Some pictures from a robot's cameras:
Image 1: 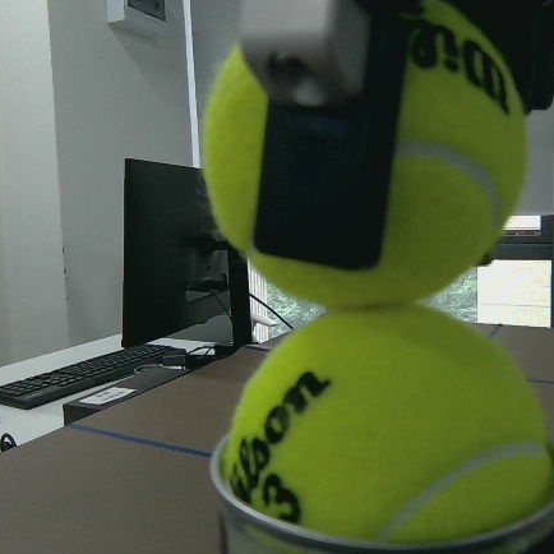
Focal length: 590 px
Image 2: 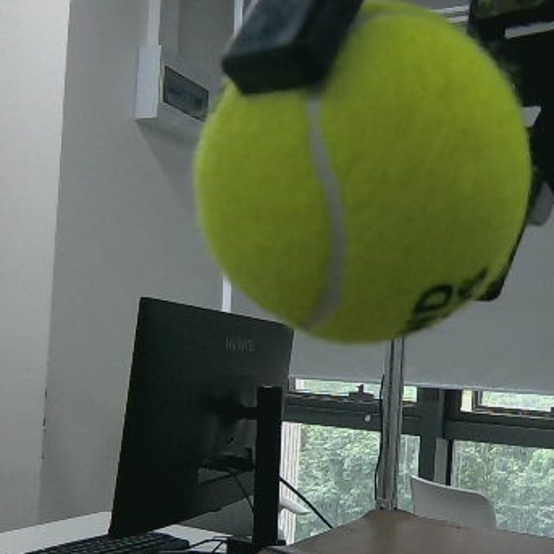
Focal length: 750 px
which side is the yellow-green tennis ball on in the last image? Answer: right
